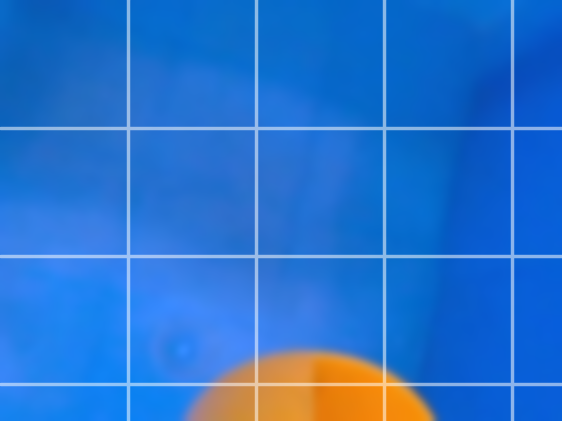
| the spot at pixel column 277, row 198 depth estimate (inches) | 7.7 |
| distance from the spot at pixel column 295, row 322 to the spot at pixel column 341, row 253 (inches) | 0.9 |
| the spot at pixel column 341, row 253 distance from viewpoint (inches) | 7.8 |
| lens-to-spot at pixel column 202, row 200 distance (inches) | 7.5 |
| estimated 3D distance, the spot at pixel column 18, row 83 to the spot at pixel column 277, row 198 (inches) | 2.8 |
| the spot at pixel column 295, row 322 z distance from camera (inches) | 7.6 |
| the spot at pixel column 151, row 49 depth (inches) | 7.6 |
